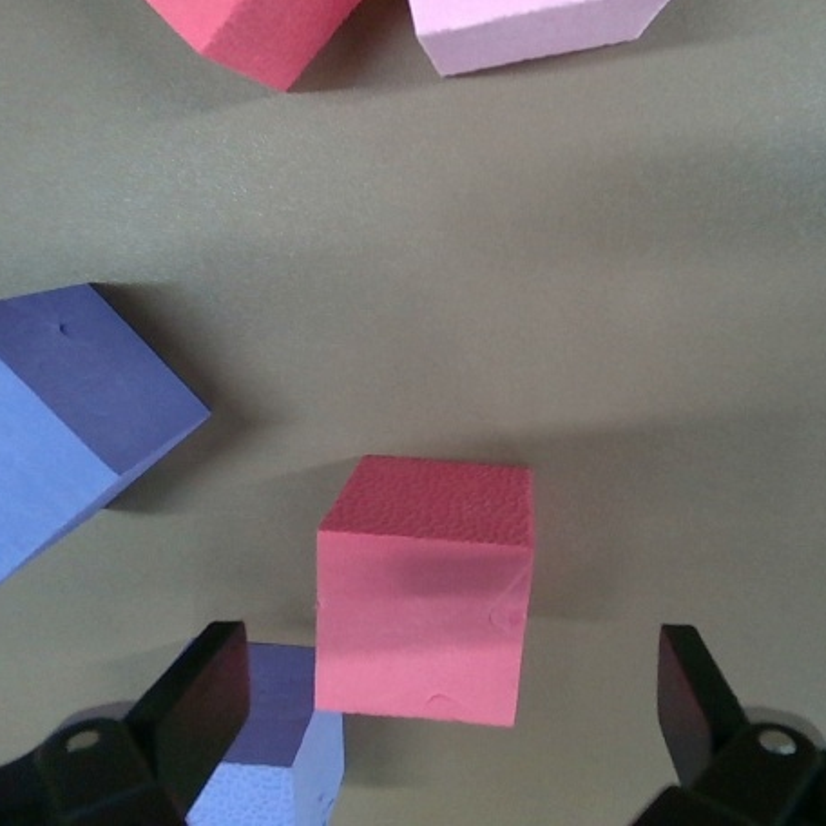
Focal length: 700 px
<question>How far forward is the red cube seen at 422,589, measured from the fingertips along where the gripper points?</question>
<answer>3.0cm in the pointing direction.</answer>
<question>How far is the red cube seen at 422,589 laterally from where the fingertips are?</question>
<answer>Roughly 1.0cm left.</answer>
